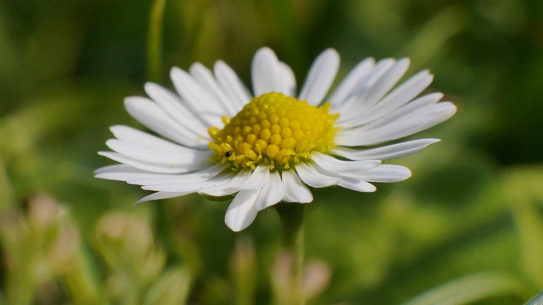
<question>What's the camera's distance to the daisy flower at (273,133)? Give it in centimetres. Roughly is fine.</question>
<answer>Looks like 6 centimetres.</answer>
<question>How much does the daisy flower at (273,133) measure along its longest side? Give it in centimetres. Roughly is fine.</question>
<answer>Looks like 2 centimetres.</answer>
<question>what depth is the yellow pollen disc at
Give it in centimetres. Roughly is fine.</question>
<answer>Depth: 6 centimetres.</answer>
